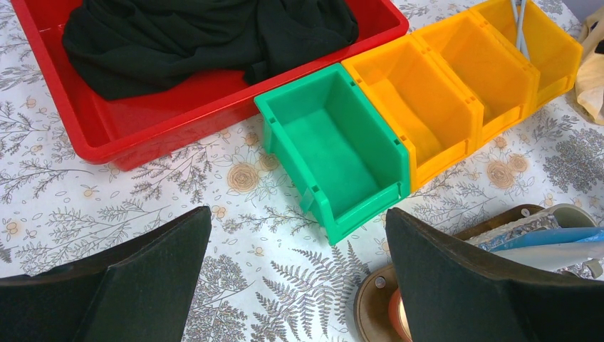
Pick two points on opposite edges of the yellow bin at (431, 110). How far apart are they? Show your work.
Actual size ~ 17.9 cm
Edge pixels: (389, 43), (455, 163)
Size in pixels = sqrt((455 - 389)**2 + (163 - 43)**2) = 137 px
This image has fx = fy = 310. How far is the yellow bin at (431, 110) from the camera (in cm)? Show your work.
Distance = focal length * actual size / size in pixels = 310 * 17.9 / 137 = 40.5 cm
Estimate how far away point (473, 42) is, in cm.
45.8
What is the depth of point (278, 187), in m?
0.387
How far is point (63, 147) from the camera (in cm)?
36.9
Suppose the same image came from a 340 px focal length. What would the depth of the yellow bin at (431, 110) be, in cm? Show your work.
Distance = focal length * actual size / size in pixels = 340 * 17.9 / 137 = 44.4 cm
